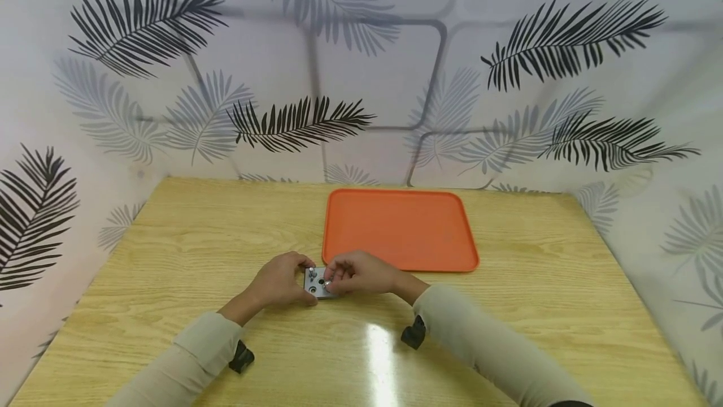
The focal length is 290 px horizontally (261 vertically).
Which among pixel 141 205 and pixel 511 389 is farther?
pixel 141 205

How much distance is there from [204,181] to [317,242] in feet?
1.129

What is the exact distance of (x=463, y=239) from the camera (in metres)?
0.584

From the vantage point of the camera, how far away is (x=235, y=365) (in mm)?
407

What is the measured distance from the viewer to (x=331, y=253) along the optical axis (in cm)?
56.6

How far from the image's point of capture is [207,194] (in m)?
0.676

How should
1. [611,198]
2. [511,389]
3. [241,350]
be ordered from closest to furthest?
[511,389]
[241,350]
[611,198]

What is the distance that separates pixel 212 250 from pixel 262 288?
0.212 metres

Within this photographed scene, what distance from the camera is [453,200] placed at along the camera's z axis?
643mm

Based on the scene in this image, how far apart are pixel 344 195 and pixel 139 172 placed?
44.0 centimetres

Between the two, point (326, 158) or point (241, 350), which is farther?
point (326, 158)

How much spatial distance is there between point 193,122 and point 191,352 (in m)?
0.437

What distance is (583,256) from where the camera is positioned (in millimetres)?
598

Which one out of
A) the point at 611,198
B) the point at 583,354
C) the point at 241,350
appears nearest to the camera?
the point at 241,350

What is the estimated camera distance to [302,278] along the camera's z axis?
0.541 metres

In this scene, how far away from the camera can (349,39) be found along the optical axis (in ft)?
1.354

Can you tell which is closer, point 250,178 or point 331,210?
point 331,210

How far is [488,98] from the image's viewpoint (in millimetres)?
500

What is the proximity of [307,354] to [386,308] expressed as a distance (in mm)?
151

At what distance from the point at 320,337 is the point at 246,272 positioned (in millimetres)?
192

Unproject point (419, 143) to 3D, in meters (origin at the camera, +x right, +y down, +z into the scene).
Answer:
(0.117, -0.133, 0.578)

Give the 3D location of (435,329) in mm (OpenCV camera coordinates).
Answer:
(98, 181, 380)

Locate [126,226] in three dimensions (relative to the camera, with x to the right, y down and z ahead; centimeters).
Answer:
(-47.4, 5.0, 59.1)
